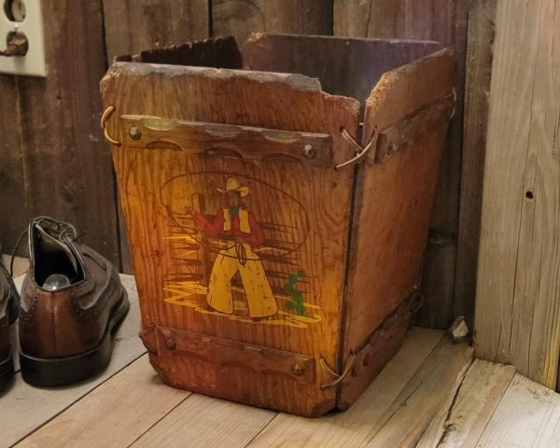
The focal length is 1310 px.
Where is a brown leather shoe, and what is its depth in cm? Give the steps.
Location: (66, 308)
Opposite edges: (66, 224), (66, 383)
Size in pixels = 383 − 224 = 159 px
Actual size ≈ 14.8 cm
Distance = focal length × actual size / size in pixels = 1310 × 14.8 / 159 = 121.9 cm
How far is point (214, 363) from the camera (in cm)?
118.7
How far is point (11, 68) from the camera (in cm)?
148.1
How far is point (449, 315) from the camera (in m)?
1.330
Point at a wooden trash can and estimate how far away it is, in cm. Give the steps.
Location: (277, 207)
Opposite edges: (255, 403), (297, 36)
Size in pixels = √((297 − 255)² + (403 − 36)²) = 369 px
Actual size ≈ 32.1 cm
Distance = focal length × actual size / size in pixels = 1310 × 32.1 / 369 = 114.0 cm
